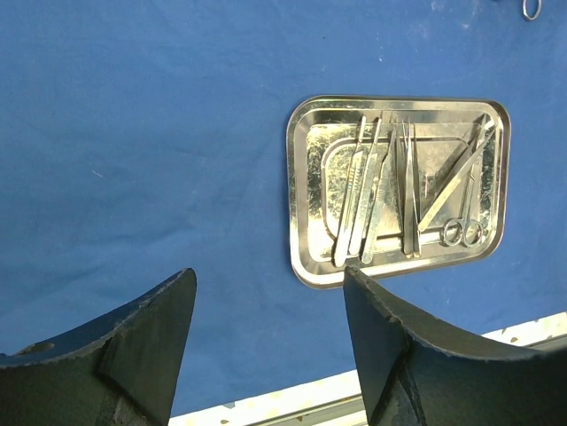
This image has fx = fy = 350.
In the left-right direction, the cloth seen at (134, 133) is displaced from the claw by 10.3cm left.
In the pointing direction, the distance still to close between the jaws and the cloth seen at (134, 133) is 13.0cm.
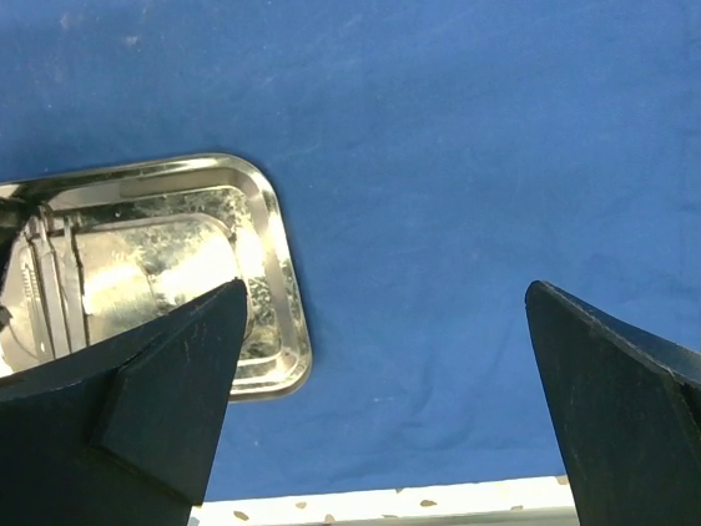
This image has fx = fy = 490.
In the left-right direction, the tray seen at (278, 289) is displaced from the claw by 6.9cm left.
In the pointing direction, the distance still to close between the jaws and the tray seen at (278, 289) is 8.8cm.
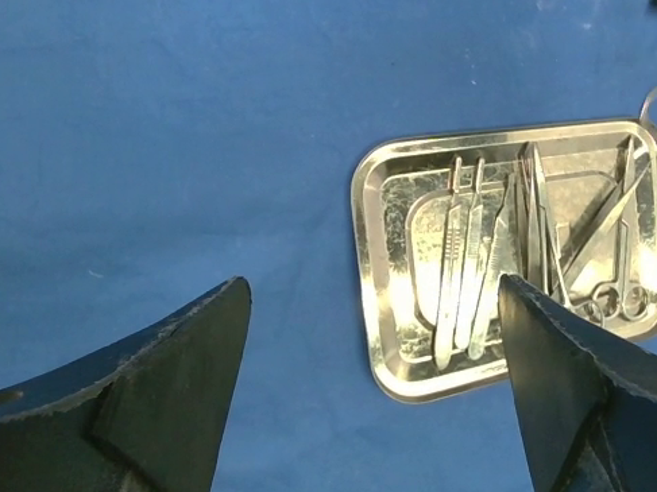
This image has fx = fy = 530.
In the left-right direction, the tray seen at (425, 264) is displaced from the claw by 2.3cm right.
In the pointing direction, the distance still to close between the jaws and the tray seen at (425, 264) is 11.3cm.
